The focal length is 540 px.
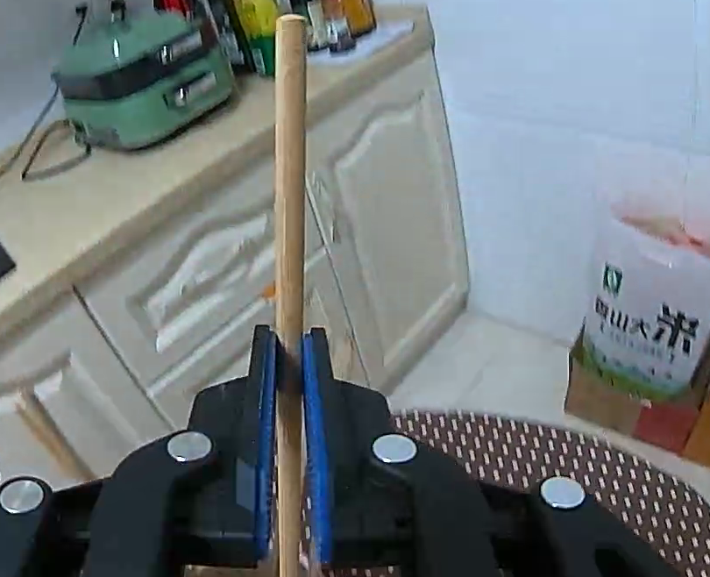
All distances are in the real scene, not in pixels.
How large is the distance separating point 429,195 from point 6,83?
0.931 metres

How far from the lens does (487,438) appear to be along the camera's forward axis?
0.407 metres

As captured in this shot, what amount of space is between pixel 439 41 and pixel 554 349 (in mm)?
776

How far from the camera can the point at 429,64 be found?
100.0 cm

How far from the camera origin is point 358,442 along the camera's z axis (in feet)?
0.296

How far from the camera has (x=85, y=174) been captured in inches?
31.70

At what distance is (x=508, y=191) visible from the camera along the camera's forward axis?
110.5 cm

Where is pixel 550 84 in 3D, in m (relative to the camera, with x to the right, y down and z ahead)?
(0.358, -0.349, 0.878)

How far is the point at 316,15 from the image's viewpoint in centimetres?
94.1

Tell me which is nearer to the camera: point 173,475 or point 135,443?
point 173,475

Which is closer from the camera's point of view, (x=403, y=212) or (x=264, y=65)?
(x=264, y=65)

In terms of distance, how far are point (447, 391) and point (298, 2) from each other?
0.921 meters

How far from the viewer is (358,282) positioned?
1.042 metres

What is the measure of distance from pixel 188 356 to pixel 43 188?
1.278 ft

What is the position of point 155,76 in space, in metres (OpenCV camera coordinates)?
(-0.299, -0.317, 0.735)

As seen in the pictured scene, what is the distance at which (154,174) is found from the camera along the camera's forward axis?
2.378ft

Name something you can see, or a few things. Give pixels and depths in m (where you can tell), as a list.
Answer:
- rice bag [654, 312]: 0.823 m
- dotted tablecloth [592, 479]
